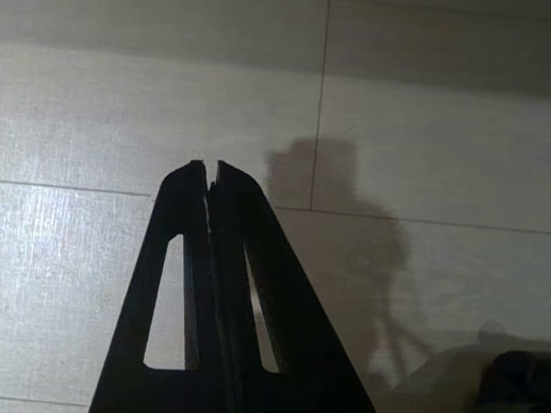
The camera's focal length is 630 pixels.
How far from the camera would you say the point at <341, 305> is?
A) 60.0 cm
B) 109.1 cm

A

the depth at the point at <124, 82>?
A) 55.7 cm
B) 89.7 cm

A

Estimate the true distance between the point at <124, 82> and the point at <341, 305>.
A) 28.4 cm
B) 16.0 cm

A

